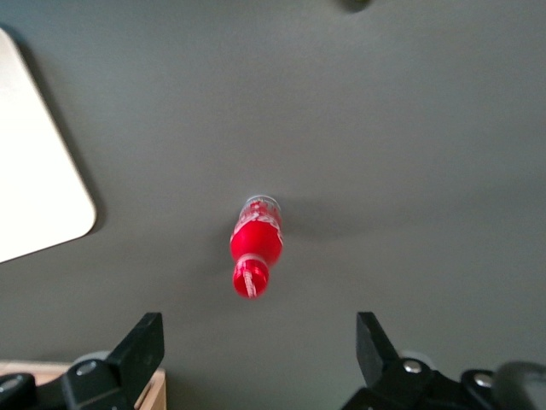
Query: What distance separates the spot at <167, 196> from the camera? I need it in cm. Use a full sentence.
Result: The camera depth at the spot at <167, 196> is 41.2 cm.
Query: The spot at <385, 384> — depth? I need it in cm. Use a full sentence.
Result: The spot at <385, 384> sits 8.7 cm from the camera.
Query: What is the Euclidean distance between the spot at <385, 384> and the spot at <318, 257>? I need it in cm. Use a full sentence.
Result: The straight-line distance between the spot at <385, 384> and the spot at <318, 257> is 35.0 cm.
